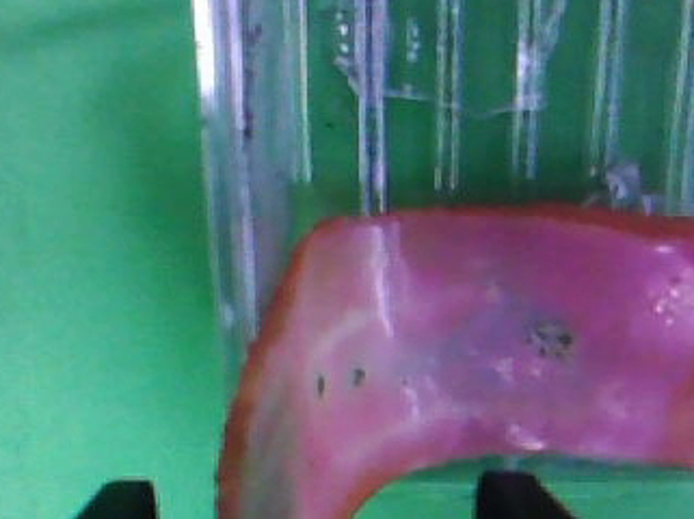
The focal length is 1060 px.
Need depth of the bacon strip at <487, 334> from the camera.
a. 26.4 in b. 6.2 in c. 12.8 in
b

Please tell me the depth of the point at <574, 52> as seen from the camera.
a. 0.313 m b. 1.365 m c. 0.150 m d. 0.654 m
c

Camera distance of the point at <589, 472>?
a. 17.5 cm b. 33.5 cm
a

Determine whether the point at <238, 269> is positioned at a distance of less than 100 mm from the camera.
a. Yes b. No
b

